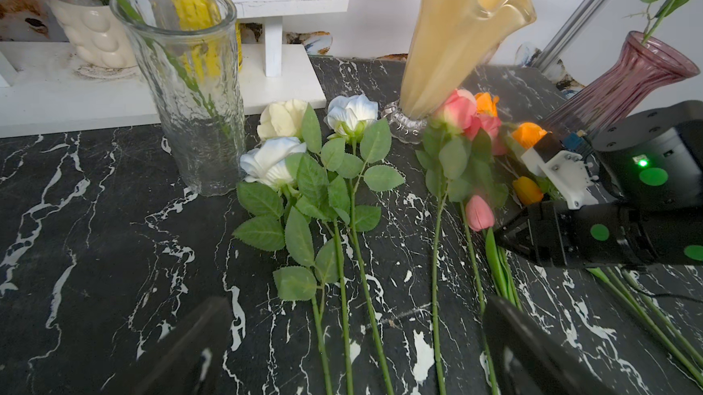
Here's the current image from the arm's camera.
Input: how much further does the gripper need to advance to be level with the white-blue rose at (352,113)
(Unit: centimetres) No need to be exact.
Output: Around 30 centimetres forward.
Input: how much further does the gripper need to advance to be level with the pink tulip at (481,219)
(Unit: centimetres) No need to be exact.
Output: Around 22 centimetres forward.
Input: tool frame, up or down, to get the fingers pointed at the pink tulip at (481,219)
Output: Go down.
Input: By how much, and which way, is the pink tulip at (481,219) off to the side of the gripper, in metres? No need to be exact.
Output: Around 0.16 metres right.
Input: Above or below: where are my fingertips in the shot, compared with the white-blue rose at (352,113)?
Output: The fingertips appear below the white-blue rose at (352,113) in the shot.
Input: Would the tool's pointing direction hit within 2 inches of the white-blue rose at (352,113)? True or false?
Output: True.
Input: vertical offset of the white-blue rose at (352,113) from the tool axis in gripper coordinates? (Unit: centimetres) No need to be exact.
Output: Go 3 centimetres down.
